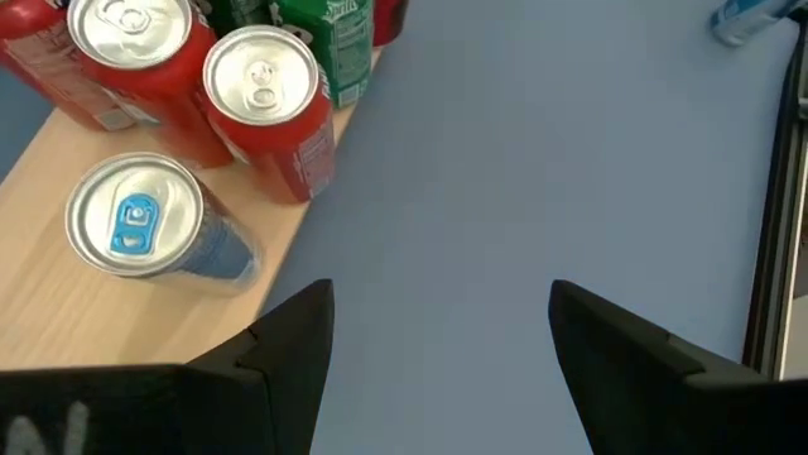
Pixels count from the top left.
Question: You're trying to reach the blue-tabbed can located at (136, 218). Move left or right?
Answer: left

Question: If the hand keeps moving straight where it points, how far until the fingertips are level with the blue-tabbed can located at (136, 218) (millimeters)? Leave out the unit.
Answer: 57

